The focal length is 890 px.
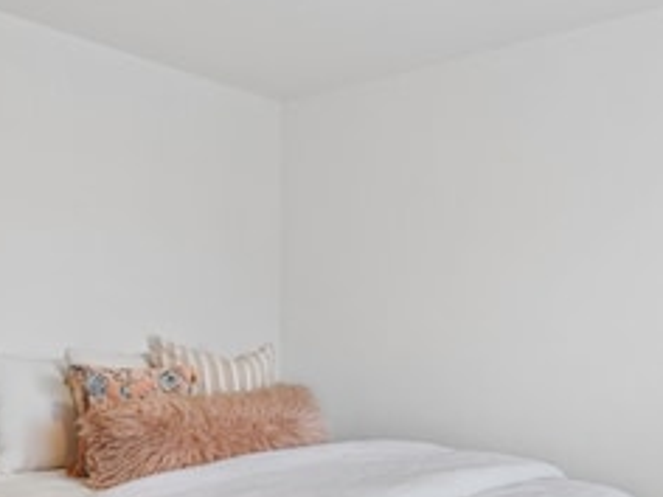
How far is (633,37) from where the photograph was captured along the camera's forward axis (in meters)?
3.54

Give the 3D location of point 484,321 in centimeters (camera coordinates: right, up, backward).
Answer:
(62, -31, -378)

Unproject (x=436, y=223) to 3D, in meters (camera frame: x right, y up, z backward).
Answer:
(0.44, 0.09, -3.96)

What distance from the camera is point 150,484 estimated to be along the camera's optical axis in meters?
2.23

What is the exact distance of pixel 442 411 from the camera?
3836mm

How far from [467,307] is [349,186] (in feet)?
2.78

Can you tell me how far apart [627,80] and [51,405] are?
2.40 m

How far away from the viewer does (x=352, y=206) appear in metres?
4.25

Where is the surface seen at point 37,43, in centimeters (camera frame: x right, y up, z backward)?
(-112, 77, -340)

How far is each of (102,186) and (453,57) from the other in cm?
157

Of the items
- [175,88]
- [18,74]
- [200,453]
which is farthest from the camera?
[175,88]

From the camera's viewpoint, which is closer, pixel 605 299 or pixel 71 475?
pixel 71 475

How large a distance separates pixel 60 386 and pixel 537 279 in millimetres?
1906

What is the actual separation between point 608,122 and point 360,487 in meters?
1.91

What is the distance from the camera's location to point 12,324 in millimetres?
3186

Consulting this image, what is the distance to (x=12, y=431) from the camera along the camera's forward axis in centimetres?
277

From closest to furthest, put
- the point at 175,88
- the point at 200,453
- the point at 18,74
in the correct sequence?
the point at 200,453 < the point at 18,74 < the point at 175,88

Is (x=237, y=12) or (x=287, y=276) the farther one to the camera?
(x=287, y=276)

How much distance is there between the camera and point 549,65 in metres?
3.72

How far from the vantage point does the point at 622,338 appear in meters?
3.45

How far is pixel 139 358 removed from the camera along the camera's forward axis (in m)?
3.34

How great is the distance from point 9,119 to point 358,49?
1.44 m
